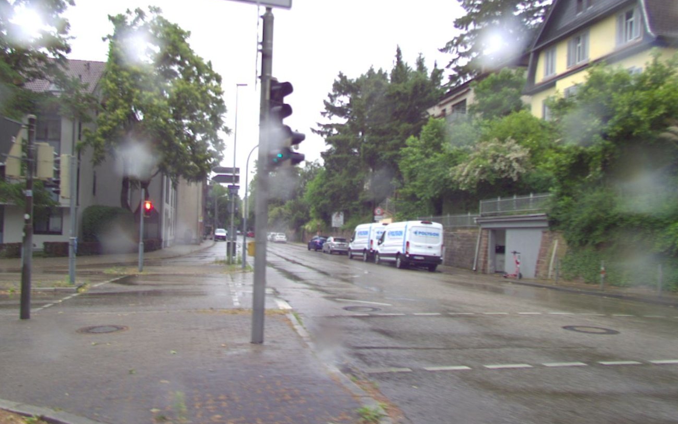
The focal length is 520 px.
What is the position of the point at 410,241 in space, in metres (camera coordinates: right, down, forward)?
(3.54, 1.48, 27.05)

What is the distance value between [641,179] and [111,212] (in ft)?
86.1

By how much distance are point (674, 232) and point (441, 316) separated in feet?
36.8

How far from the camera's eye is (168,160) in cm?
3172

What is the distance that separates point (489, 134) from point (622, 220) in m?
15.7

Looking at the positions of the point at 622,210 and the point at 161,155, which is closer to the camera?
the point at 622,210

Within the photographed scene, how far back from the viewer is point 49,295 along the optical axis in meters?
12.3

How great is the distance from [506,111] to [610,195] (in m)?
19.9

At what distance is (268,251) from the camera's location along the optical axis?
682cm

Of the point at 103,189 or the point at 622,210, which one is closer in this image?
the point at 622,210

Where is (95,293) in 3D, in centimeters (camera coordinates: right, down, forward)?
(-640, 208, 1301)

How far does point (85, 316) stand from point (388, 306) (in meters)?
6.35

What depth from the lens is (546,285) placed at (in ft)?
66.9

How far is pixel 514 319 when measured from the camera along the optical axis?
10020 mm

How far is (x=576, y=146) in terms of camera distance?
21854mm

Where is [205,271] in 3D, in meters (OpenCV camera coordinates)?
(-6.17, 2.65, 23.48)

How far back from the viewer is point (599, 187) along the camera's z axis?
22409 mm

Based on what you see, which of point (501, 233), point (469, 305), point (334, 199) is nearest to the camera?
point (469, 305)

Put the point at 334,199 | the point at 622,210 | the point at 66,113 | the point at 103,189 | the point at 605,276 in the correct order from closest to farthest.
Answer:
the point at 605,276, the point at 622,210, the point at 66,113, the point at 103,189, the point at 334,199

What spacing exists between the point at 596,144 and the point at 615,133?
0.70 m

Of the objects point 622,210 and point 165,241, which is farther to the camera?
point 165,241

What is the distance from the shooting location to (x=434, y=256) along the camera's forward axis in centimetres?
2717

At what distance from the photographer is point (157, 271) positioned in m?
22.6
